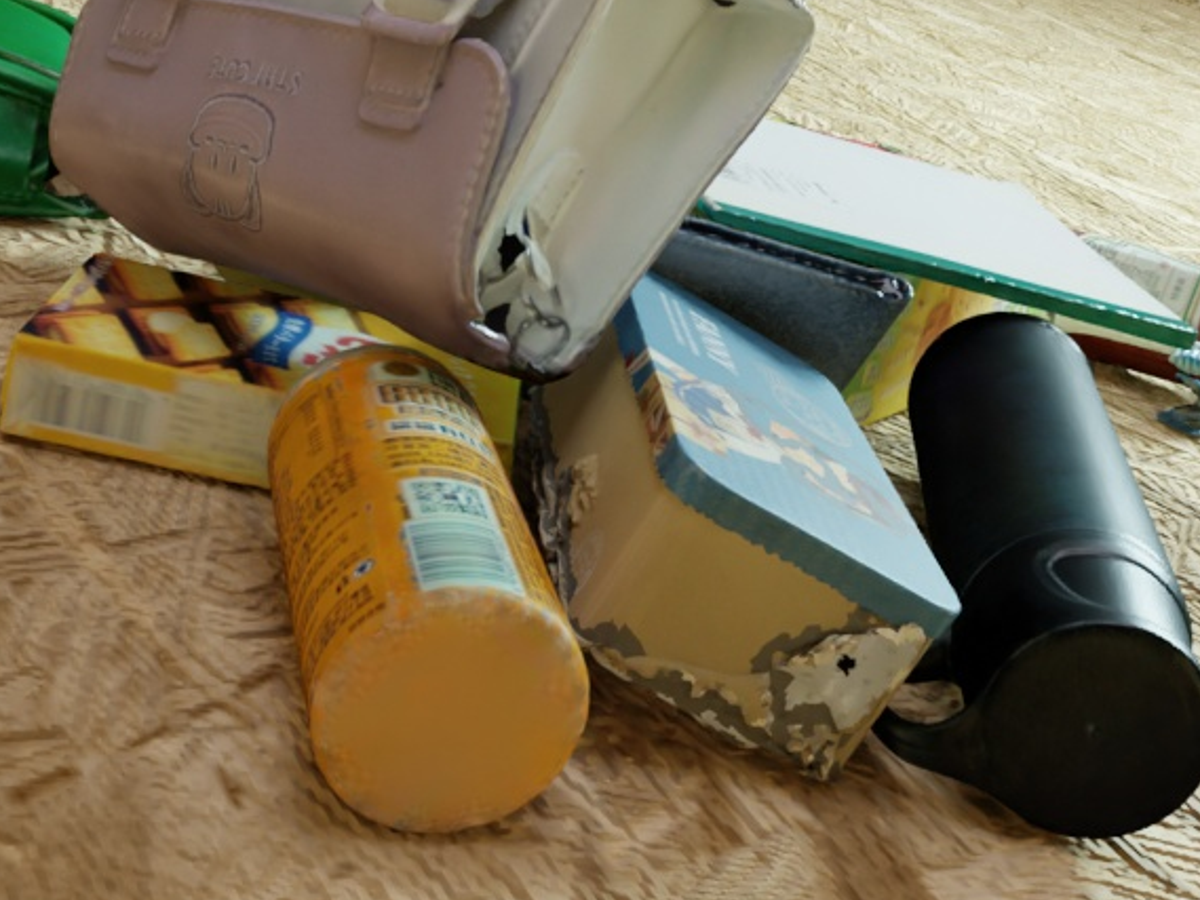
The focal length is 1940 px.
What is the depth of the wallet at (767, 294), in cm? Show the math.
Opposite edges: (682, 222), (880, 338)
Actual span ~ 7.4 cm
Span in the image = sqrt((880 - 682)**2 + (338 - 222)**2) = 229 px
Depth = focal length * actual span / span in the image = 1940 * 7.4 / 229 = 62.7 cm
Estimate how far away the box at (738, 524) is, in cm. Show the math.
Opposite edges: (530, 391), (904, 683)
Actual span ~ 13.1 cm
Span in the image = sqrt((904 - 530)**2 + (683 - 391)**2) = 474 px
Depth = focal length * actual span / span in the image = 1940 * 13.1 / 474 = 53.6 cm
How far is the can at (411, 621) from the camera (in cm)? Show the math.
Opposite edges: (386, 346), (463, 831)
Actual span ~ 11.7 cm
Span in the image = sqrt((463 - 386)**2 + (831 - 346)**2) = 491 px
Depth = focal length * actual span / span in the image = 1940 * 11.7 / 491 = 46.2 cm
